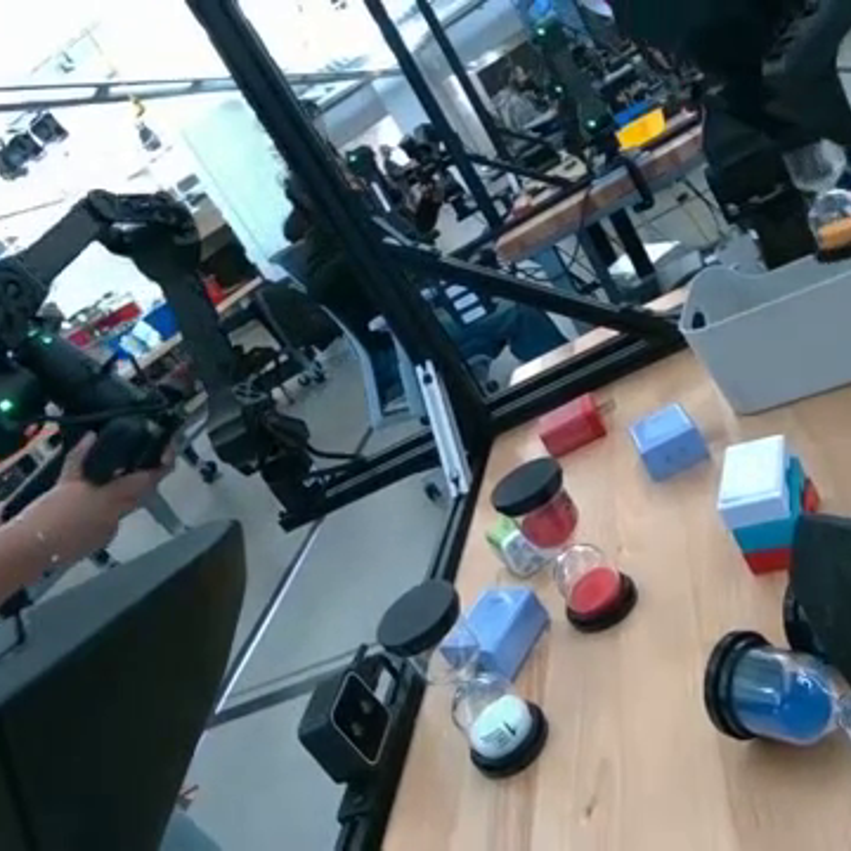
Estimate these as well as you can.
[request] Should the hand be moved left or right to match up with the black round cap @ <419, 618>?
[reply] left
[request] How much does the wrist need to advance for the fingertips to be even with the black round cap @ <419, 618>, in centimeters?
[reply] 22.8 cm
